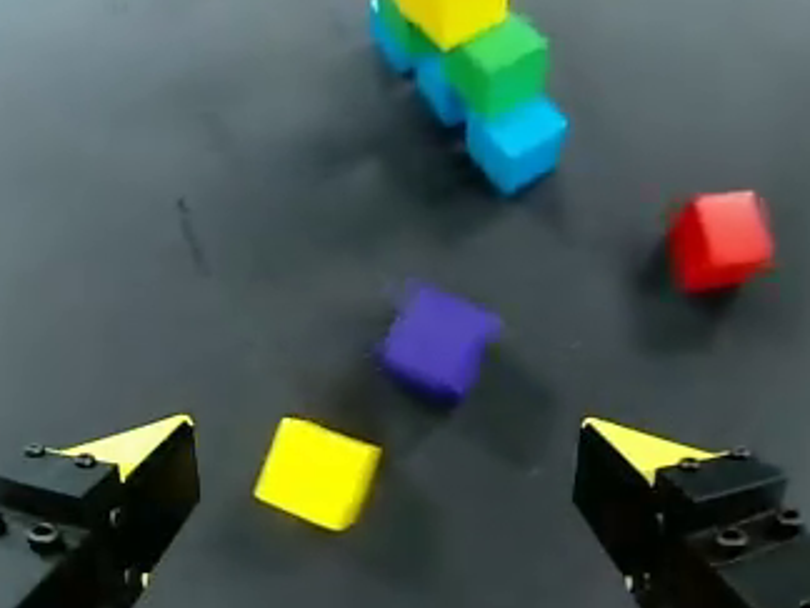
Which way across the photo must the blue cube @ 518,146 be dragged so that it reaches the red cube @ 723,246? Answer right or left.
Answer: right
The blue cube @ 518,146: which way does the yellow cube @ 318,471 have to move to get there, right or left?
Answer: right
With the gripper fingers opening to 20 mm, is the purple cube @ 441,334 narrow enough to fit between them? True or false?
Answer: false
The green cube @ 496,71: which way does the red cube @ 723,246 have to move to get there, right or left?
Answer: left
